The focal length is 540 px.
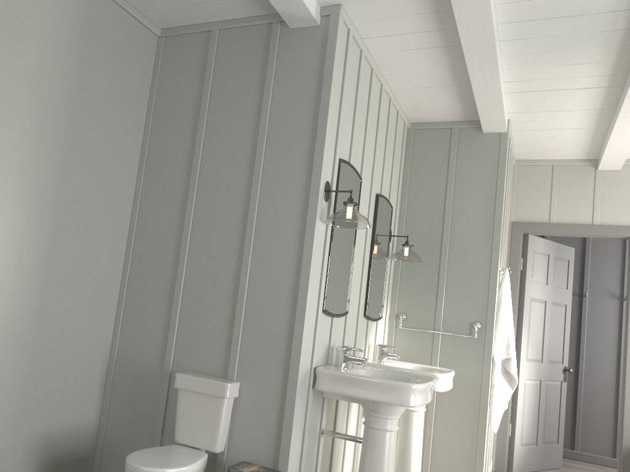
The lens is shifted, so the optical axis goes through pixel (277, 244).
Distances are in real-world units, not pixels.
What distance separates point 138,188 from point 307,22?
4.43ft

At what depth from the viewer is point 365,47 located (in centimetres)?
324

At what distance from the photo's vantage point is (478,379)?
3921 millimetres

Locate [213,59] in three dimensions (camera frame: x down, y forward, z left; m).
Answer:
(-1.07, 3.14, 0.36)

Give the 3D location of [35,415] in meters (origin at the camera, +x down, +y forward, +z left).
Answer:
(0.85, 2.69, 1.19)

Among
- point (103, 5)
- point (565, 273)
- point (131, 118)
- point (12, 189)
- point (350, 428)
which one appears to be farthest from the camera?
point (565, 273)

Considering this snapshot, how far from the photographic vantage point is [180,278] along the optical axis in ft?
9.85

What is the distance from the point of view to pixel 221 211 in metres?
2.97

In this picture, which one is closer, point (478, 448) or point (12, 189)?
point (12, 189)

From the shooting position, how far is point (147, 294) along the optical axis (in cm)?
309

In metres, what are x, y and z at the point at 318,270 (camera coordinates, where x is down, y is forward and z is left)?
(0.14, 2.80, -0.21)

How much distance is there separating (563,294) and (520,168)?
131cm

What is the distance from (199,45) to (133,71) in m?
0.42

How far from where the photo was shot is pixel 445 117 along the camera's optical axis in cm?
420

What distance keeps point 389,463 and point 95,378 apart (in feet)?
5.41

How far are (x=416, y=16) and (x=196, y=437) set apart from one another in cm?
245

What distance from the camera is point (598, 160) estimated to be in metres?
4.65

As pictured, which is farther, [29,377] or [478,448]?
[478,448]

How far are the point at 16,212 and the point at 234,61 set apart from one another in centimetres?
143

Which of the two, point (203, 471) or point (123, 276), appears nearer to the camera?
point (203, 471)

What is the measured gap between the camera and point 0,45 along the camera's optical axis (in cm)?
240

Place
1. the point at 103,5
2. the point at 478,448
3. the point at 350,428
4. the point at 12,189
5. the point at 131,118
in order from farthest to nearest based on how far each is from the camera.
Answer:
the point at 478,448
the point at 350,428
the point at 131,118
the point at 103,5
the point at 12,189

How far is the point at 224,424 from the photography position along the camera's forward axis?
267 centimetres
